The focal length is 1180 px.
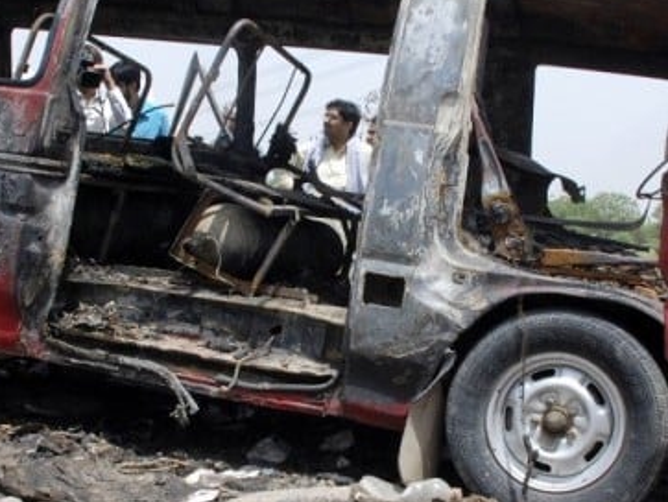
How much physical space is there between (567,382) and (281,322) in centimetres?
122

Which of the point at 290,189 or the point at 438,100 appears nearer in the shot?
the point at 438,100

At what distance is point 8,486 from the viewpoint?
4.36 metres

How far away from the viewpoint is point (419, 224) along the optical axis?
4517 millimetres

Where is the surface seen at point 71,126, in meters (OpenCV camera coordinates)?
(-1.14, -0.54, 5.13)

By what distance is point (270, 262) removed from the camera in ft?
16.7

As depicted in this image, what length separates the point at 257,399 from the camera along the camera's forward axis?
4.81m

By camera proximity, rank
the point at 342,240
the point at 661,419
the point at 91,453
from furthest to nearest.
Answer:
the point at 342,240, the point at 91,453, the point at 661,419

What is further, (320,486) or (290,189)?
(290,189)

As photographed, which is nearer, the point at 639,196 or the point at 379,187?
the point at 379,187

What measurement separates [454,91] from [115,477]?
6.73ft

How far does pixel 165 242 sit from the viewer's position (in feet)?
20.5

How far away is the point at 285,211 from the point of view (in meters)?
5.10

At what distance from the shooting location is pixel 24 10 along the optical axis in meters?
6.76

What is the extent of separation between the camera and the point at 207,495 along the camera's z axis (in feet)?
14.9

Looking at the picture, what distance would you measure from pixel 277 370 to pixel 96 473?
852 millimetres

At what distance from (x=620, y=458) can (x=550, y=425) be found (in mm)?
279

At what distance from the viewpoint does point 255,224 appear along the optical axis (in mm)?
5301

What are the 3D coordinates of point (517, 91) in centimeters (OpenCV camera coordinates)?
(96, -84, 628)

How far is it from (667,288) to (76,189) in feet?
8.16

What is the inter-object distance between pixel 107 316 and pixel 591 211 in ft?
28.7

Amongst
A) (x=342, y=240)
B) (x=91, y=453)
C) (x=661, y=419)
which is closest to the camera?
(x=661, y=419)

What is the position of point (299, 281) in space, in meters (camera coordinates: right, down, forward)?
(-0.17, 0.15, 5.74)
